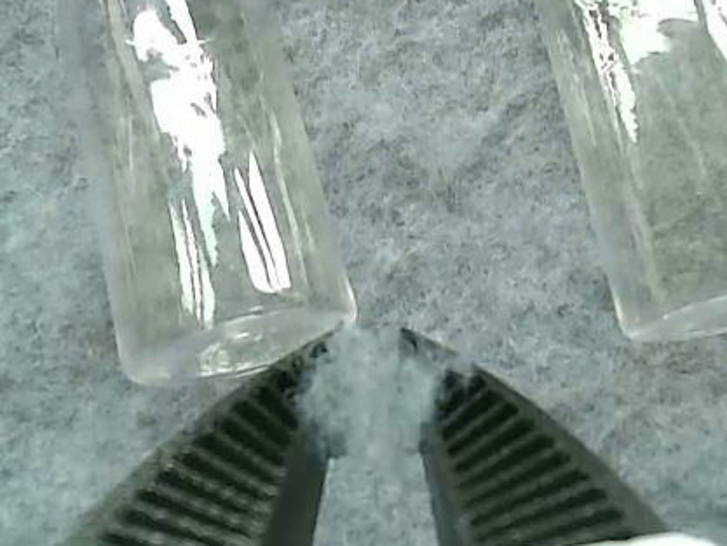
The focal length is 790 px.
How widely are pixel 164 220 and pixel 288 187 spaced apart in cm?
2.3

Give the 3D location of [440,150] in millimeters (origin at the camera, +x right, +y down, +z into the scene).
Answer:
(17, -27, 171)

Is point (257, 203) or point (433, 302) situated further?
point (433, 302)

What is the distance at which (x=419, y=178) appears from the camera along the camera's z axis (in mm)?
170

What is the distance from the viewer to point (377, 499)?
0.154 meters

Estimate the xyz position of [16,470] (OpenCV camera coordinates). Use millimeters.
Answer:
(-69, 39, 163)

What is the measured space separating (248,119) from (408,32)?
0.169ft

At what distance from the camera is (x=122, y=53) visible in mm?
147

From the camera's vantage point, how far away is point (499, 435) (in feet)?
0.352

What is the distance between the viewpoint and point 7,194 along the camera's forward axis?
0.180 meters

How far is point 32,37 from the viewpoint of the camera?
0.191 m

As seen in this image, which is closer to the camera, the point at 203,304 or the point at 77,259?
the point at 203,304

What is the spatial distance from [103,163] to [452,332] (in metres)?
0.075

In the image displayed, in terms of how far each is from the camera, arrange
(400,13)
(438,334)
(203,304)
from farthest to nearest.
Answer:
(400,13)
(438,334)
(203,304)

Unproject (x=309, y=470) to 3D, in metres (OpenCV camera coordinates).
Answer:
(-0.008, 0.028, 0.115)

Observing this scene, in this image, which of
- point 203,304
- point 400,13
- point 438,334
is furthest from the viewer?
point 400,13

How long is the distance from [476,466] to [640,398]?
0.064 metres

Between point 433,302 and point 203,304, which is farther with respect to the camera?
point 433,302

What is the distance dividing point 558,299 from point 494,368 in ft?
0.064

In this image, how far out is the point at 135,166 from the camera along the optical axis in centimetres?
14.2

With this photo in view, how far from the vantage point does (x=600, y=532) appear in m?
0.087

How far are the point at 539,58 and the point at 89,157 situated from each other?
0.104 m

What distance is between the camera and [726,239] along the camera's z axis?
0.521 ft
